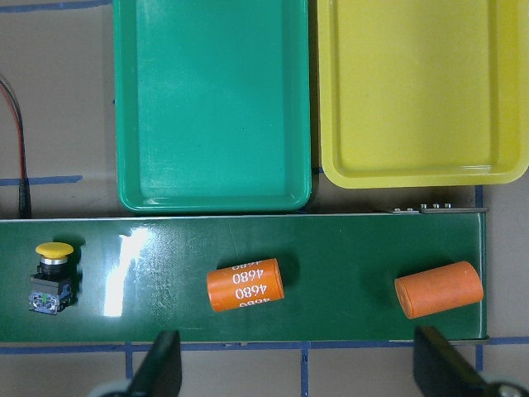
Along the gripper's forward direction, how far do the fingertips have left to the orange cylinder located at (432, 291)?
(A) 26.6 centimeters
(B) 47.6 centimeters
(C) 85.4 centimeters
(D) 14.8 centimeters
(A)
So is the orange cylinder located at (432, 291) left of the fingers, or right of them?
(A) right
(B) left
(A)
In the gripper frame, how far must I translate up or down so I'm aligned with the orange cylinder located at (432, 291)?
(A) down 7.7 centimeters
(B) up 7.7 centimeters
(A)
